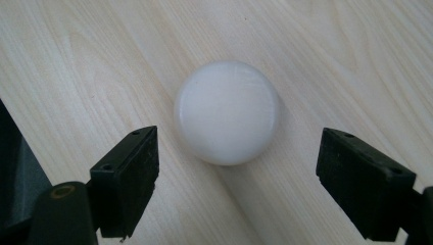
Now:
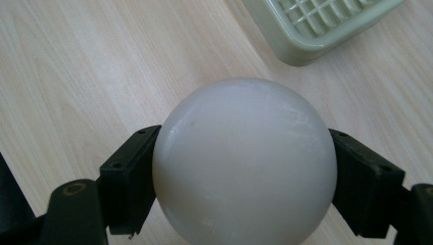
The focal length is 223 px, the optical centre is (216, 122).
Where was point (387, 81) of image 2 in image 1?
[387, 0]
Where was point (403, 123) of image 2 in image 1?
[406, 36]
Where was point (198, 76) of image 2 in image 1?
out of view
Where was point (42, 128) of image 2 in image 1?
[45, 57]
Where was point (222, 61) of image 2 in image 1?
out of view
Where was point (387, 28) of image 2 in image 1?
out of view
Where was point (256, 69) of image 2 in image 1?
out of view
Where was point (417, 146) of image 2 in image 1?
[420, 57]
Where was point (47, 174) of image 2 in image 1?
[49, 107]
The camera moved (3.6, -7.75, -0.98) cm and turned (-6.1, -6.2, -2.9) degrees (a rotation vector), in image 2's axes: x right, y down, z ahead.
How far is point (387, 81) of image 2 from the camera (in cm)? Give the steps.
Match in image 1: (387, 0)
Lens distortion: small
Corrected for the turn = (387, 0) rotated by (6.1, 6.2, 2.9) degrees = (452, -37)
Disparity in y = -37 - 81 = -118 px
Pixels from centre = -37 - 122 = -159 px
Depth = (focal length × move down - pixels from centre × move ahead) / disparity = (223 × (-7.75) - (-159) × (-0.98)) / (-118) = (-1728.25 - 155.82) / (-118) = -1884.07 / (-118) = 16.0 cm
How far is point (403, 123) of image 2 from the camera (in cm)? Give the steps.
Match in image 1: (406, 36)
Lens distortion: small
Corrected for the turn = (406, 36) rotated by (6.1, 6.2, 2.9) degrees = (469, 8)
Disparity in y = 8 - 123 = -115 px
Pixels from centre = 8 - 122 = -114 px
Depth = (focal length × move down - pixels from centre × move ahead) / disparity = (223 × (-7.75) - (-114) × (-0.98)) / (-115) = (-1728.25 - 111.72) / (-115) = -1839.97 / (-115) = 16.0 cm
